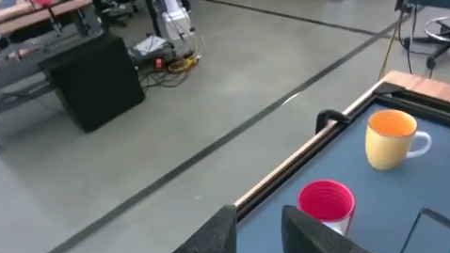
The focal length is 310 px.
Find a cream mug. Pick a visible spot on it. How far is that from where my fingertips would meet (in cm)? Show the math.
Where the fingertips would meet: pixel (259, 217), depth ~ 11.0 cm
Cream mug: pixel (391, 134), depth ~ 60.8 cm
Forward = object depth - fingertip depth = 60.8 - 11.0 = 49.8 cm
Right of the fingertips ~ 31.0 cm
Down from the fingertips ~ -7.9 cm
Distance = sqrt(forward**2 + right**2 + down**2) = sqrt(49.8**2 + 31.0**2 + (-7.9)**2) = 59.2 cm
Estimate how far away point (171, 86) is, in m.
2.872
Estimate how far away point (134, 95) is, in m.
2.609
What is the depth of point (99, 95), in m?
2.389
